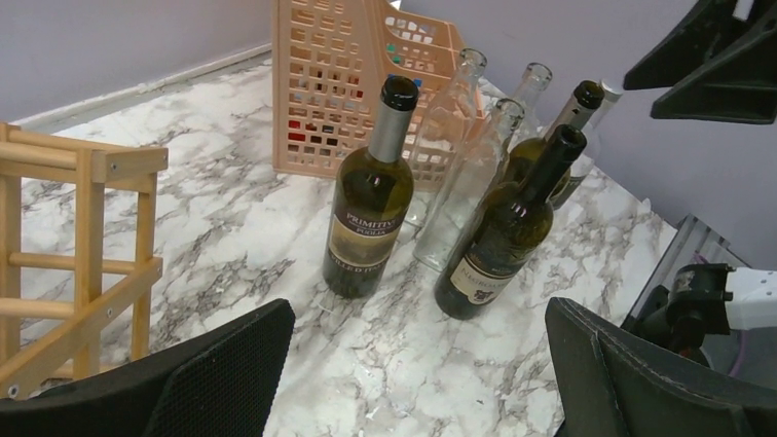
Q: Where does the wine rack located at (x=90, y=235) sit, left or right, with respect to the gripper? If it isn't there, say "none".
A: left
